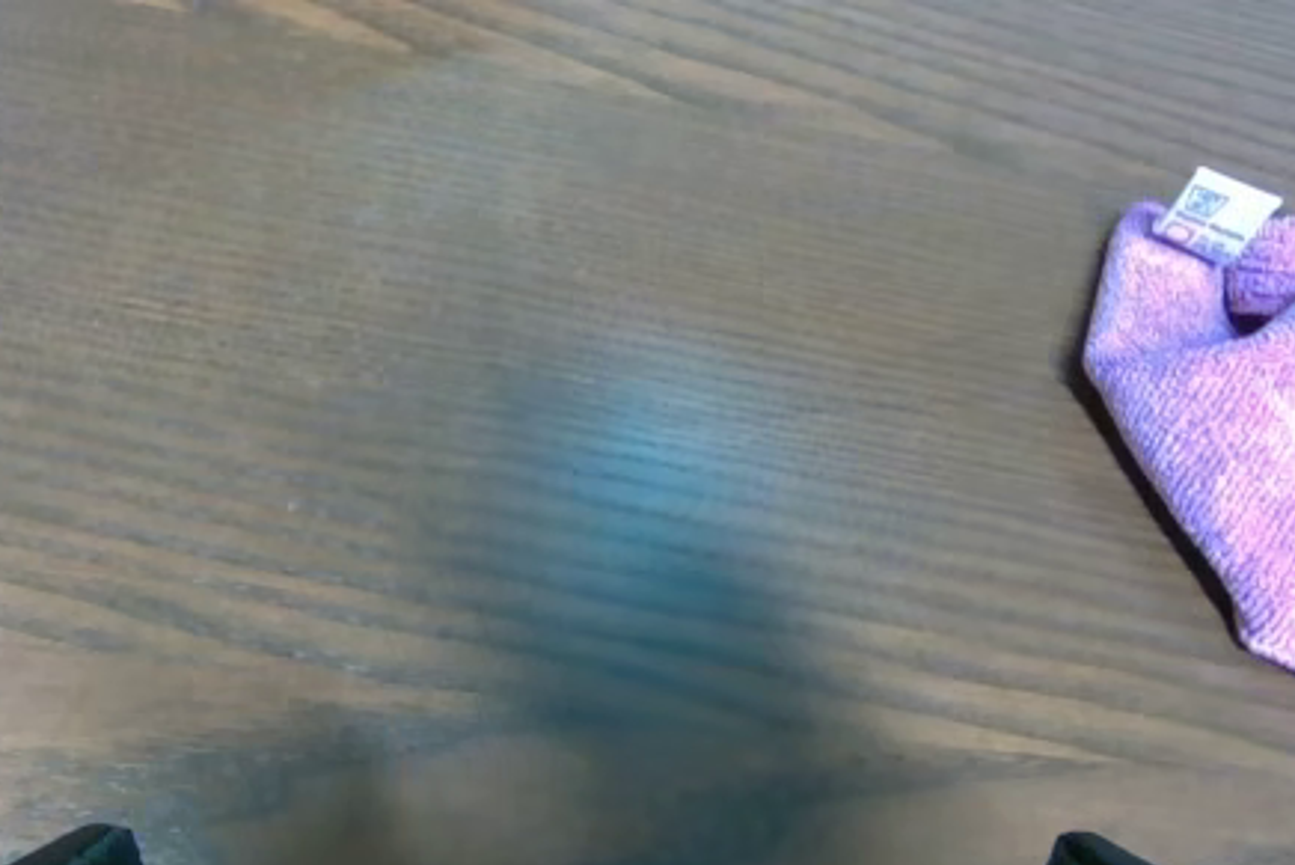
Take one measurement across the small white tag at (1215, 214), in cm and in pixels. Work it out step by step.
Actual size ≈ 2.2 cm
Endpoints: (1185, 191), (1249, 240)
Size in the image = √((1249 − 1185)² + (240 − 191)²) = 81 px
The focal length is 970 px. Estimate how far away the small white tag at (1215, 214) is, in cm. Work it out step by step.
Depth = focal length × actual size ÷ size in the image = 970 × 2.2 ÷ 81 = 26.3 cm
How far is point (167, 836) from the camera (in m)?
0.17
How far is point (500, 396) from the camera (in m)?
0.22
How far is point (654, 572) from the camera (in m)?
0.21
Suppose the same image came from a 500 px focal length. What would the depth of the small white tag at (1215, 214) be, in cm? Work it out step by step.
Depth = focal length × actual size ÷ size in the image = 500 × 2.2 ÷ 81 = 13.6 cm
